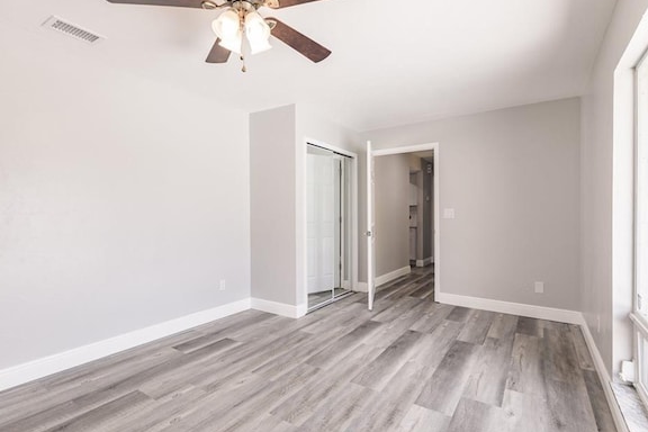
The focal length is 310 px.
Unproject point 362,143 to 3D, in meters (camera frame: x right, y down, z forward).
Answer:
(0.61, -1.14, 4.89)

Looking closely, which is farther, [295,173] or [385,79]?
[295,173]

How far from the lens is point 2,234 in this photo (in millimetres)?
2145

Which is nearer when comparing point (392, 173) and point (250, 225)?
point (250, 225)

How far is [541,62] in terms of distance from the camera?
2.58 meters

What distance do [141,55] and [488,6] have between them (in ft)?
8.26

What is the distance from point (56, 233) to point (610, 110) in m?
4.03

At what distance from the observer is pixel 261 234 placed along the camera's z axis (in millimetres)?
3901

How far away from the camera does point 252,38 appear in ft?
5.33

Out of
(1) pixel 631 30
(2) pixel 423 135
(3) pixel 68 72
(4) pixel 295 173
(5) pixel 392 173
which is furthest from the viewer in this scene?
(5) pixel 392 173

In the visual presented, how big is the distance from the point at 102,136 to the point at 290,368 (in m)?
2.49

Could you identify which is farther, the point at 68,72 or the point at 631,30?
the point at 68,72

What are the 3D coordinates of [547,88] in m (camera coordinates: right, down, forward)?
(2.24, -1.28, 3.12)

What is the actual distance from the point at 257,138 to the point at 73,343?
2717 mm

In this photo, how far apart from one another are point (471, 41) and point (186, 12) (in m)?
1.96

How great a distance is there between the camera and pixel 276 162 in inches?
147

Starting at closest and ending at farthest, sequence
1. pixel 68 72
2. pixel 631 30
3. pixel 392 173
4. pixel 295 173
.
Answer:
pixel 631 30 → pixel 68 72 → pixel 295 173 → pixel 392 173

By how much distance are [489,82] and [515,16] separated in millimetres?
1092

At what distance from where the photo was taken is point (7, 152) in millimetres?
2170

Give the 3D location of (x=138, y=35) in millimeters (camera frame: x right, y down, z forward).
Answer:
(-1305, -1272, 2191)

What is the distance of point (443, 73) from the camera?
279cm

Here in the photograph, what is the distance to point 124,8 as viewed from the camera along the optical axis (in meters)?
1.90

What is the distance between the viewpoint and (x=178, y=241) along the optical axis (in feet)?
10.6
